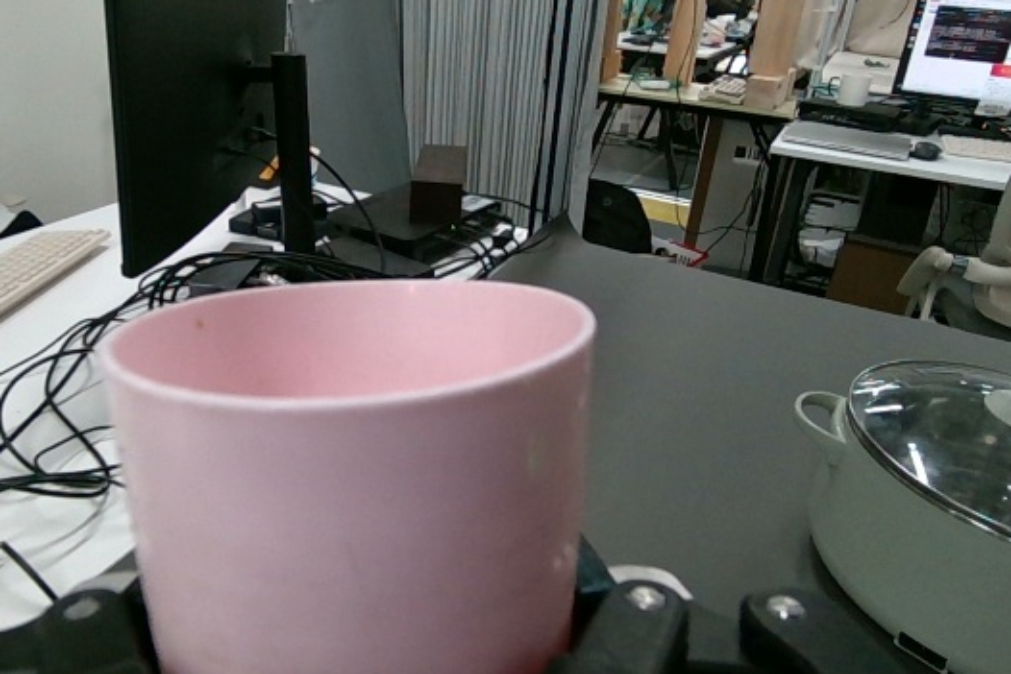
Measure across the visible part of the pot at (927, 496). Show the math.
True span ≈ 23.1 cm
Edges: (919, 361), (919, 657)
Span in pixels = 657 - 361 = 296 px
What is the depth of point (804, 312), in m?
1.049
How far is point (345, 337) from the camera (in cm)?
14.7
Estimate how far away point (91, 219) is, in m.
1.260
